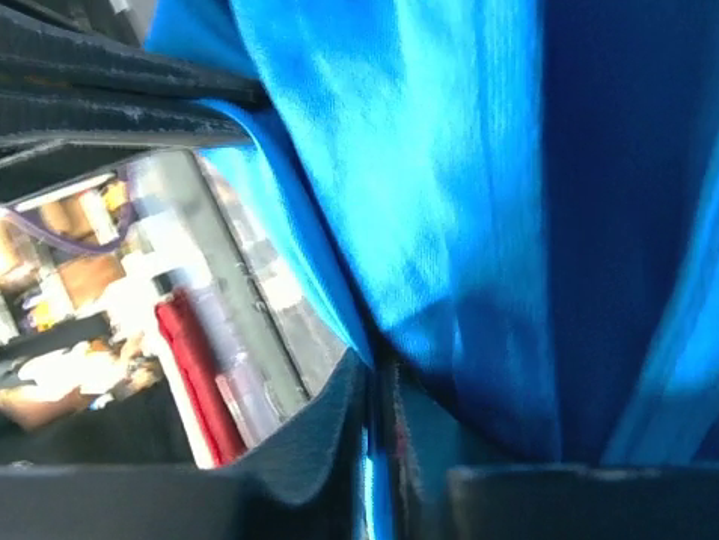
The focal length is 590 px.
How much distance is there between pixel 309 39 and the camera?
10.6 centimetres

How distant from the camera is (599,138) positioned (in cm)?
7.5

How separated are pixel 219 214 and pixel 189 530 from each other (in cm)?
29.5

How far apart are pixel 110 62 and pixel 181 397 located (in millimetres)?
673

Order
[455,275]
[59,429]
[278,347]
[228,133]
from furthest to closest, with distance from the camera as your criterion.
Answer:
[59,429] → [278,347] → [228,133] → [455,275]

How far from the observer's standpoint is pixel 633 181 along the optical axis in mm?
75

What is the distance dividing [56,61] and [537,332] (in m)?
0.096

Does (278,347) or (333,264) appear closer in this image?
(333,264)

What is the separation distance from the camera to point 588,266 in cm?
8.2

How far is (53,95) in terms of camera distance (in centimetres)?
10.9

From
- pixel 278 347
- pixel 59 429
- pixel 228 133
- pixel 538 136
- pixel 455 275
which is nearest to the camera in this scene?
pixel 538 136

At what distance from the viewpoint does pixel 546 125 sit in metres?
0.078

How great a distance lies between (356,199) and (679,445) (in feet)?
0.225

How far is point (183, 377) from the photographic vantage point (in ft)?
2.320

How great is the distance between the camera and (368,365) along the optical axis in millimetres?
133

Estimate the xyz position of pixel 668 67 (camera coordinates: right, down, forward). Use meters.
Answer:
(0.036, -0.023, 0.066)

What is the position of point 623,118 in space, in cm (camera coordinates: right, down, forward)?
(3.3, -1.9, 7.2)

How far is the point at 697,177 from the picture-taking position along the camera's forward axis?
6.8cm

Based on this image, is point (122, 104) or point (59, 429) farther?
point (59, 429)

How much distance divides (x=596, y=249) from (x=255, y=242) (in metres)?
0.195

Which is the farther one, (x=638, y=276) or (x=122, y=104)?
(x=122, y=104)

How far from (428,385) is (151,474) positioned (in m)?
0.085

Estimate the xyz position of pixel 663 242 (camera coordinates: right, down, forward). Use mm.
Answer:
(40, -4, 75)
